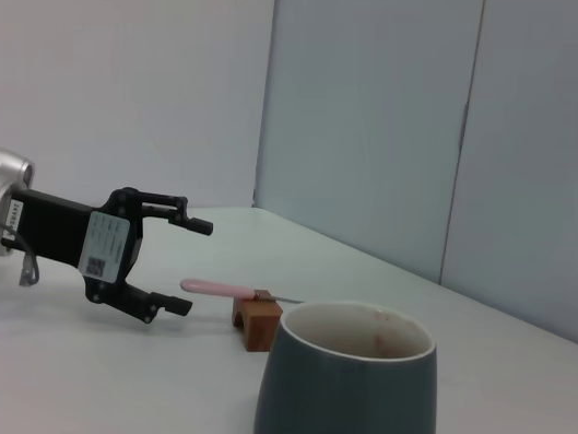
[INFO] depth diff the spot at (538, 374) - the spot at (408, 361): 9.0 in
[INFO] est. distance the spot at (280, 261) to the spot at (244, 212): 10.1 in
[INFO] the spot at (244, 212) depth estimate: 39.6 in
[INFO] farther from viewpoint the spot at (271, 422) vs the spot at (113, 8): the spot at (113, 8)
[INFO] the spot at (113, 201) z distance from camera: 19.3 in
